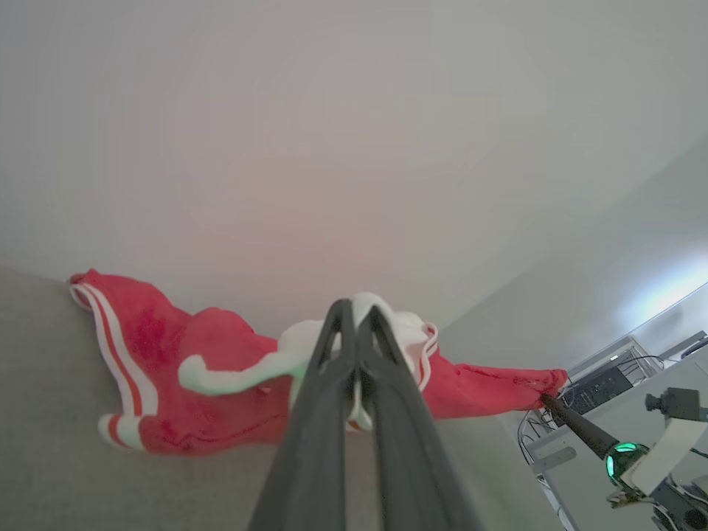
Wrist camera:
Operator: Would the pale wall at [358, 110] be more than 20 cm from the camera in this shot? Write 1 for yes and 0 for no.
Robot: 1
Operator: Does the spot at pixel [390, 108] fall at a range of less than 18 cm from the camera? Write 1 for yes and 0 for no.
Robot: 0
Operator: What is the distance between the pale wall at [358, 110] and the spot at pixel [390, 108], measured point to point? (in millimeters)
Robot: Somewhere around 32 mm.
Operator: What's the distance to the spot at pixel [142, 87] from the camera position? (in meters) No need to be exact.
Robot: The camera is 0.25 m from the spot at pixel [142, 87].
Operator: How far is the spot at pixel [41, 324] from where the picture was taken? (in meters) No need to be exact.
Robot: 0.21 m, roughly.
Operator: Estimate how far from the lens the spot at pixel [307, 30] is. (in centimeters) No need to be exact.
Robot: I'd estimate 26 cm.
